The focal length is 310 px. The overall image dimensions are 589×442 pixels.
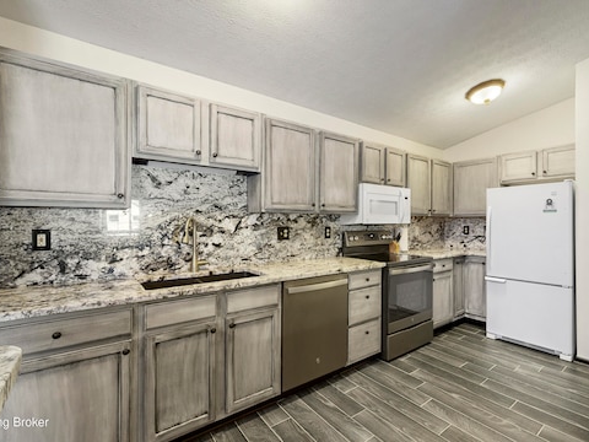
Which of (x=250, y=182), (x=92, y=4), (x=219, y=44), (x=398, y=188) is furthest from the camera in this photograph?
(x=398, y=188)

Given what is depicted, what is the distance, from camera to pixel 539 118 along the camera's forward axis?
3.65 metres

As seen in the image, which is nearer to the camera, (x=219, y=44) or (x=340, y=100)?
(x=219, y=44)

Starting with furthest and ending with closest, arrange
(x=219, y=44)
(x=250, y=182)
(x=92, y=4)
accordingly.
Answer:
(x=250, y=182), (x=219, y=44), (x=92, y=4)

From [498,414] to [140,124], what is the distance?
308cm

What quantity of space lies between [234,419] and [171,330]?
82 centimetres

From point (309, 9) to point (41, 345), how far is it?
7.64 ft

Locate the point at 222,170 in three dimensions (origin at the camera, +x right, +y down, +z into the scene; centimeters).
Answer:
(-57, -42, 264)

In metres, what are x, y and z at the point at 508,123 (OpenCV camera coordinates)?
(2.90, -1.32, 3.94)

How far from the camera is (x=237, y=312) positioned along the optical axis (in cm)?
212

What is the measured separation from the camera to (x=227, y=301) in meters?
2.08

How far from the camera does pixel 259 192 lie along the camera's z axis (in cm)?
259

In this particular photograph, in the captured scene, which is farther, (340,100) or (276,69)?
(340,100)

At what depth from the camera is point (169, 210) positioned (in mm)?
2474

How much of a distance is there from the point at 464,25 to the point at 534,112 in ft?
7.70

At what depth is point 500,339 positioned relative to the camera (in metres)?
3.30

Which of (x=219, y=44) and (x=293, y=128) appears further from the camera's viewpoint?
(x=293, y=128)

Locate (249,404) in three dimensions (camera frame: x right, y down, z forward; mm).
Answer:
(-292, 1248, 2167)

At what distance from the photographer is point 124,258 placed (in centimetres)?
230

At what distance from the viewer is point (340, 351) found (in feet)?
8.62

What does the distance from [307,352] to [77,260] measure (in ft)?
5.57

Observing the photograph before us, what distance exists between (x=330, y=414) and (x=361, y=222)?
1.77 metres

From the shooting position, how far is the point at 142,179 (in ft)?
7.77
